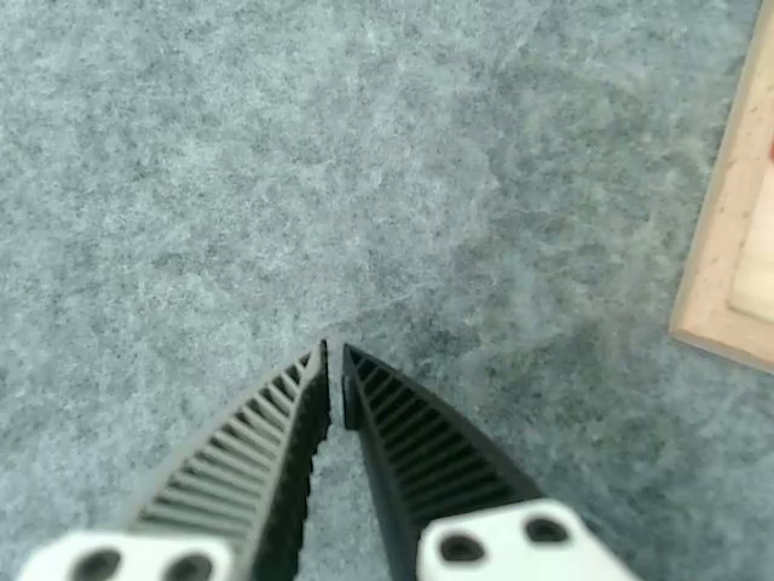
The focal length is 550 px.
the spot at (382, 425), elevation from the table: 3.3 cm
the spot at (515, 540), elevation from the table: 6.0 cm
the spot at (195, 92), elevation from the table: 0.0 cm
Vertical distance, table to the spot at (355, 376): 1.9 cm
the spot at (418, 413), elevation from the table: 3.0 cm
